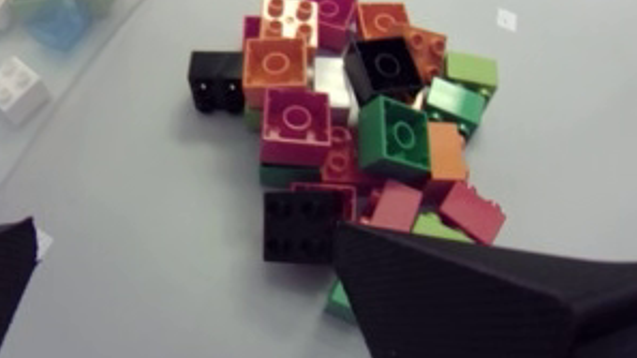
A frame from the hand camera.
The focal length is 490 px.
<question>From where this photo was taken, how far away is the spot at (168, 84)? Measure in centimetres. Return JSON.</question>
<answer>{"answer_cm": 28.2}</answer>
<question>Say the depth of the spot at (357, 88). Measure in centimetres. Return JSON.</question>
<answer>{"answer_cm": 24.6}</answer>
<question>camera to the spot at (387, 121) distance pls
Measure in centimetres. Return JSON.</question>
<answer>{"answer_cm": 23.9}</answer>
<question>What is the Euclidean distance between the spot at (168, 84) and the spot at (226, 219)? Measure in centimetres. Return JSON.</question>
<answer>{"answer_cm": 9.6}</answer>
<question>The spot at (226, 219) — depth? Measure in centimetres. Return JSON.</question>
<answer>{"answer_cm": 25.0}</answer>
<question>Looking at this photo, what's the depth of the spot at (239, 88)? Measure in centimetres. Return JSON.</question>
<answer>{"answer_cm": 25.6}</answer>
<question>Along the viewing direction, how far away is the spot at (157, 138)? Measure in centimetres. Return JSON.</question>
<answer>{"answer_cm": 26.6}</answer>
